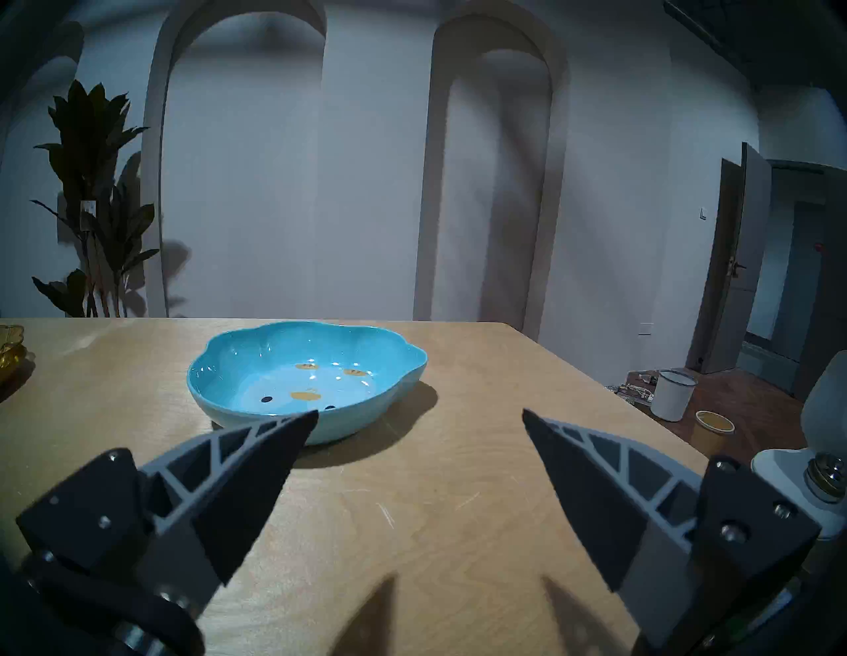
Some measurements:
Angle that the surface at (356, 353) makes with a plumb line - 25°
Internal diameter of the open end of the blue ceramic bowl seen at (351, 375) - 8.5 inches
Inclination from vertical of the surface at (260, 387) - 89°
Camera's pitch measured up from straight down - 73°
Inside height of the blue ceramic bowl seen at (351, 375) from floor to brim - 1.9 inches
